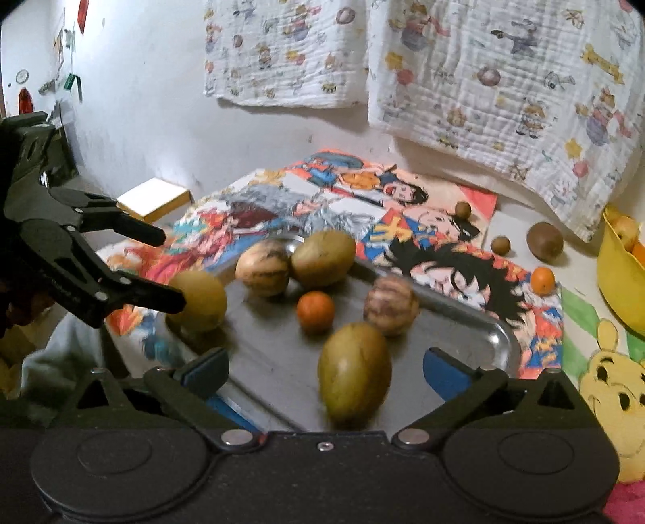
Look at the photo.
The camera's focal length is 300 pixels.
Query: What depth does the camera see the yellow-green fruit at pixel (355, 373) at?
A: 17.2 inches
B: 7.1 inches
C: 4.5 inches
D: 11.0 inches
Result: B
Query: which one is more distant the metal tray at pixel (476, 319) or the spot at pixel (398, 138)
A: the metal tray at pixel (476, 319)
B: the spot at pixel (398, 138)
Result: B
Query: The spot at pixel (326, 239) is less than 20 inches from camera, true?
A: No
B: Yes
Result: B
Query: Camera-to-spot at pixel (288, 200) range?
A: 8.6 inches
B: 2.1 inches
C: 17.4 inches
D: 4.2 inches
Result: C
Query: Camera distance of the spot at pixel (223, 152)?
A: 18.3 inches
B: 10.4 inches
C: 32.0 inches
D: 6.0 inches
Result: C
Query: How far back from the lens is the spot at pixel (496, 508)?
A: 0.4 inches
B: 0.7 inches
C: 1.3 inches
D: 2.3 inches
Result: C
